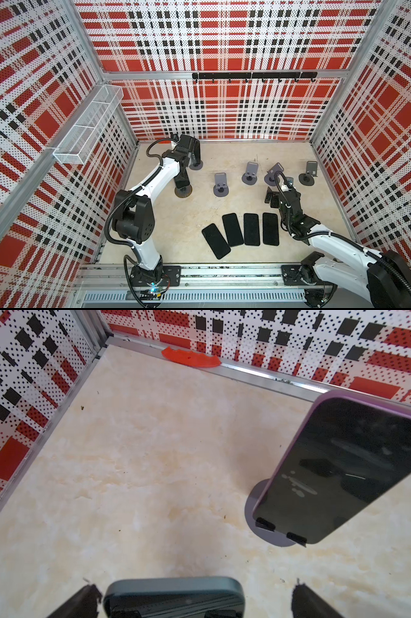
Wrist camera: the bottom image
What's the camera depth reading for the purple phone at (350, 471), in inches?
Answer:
5.6
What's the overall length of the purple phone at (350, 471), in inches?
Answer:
7.6
